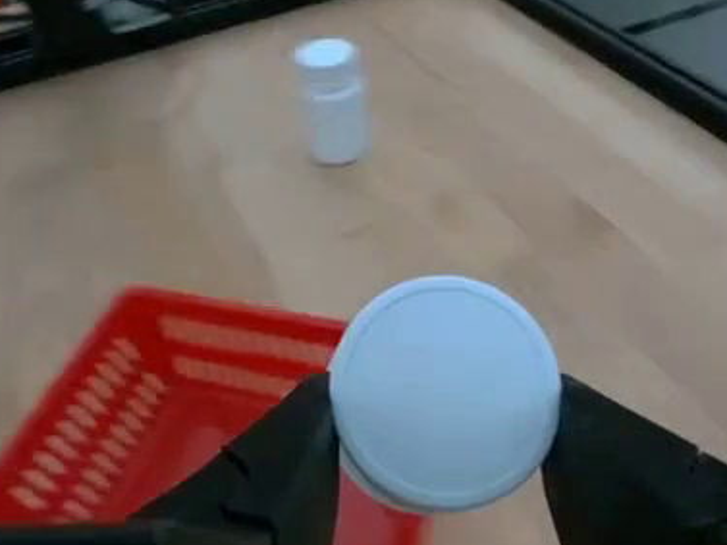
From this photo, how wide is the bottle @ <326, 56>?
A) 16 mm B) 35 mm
B)
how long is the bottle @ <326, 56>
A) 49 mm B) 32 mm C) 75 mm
C)
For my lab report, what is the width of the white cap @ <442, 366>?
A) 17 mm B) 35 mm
B)
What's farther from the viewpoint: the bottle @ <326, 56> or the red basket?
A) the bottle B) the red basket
A)
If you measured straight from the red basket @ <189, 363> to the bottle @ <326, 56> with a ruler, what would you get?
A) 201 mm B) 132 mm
A)
